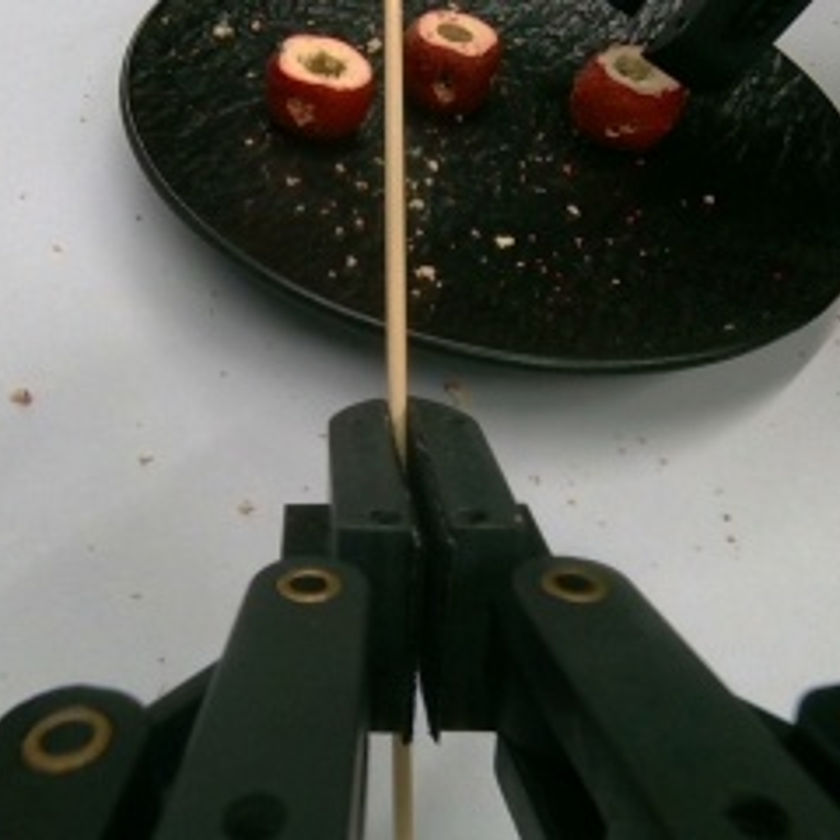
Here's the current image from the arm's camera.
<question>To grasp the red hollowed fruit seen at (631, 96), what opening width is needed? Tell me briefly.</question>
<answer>Edge to edge, the red hollowed fruit seen at (631, 96) spans 3.0 centimeters.</answer>
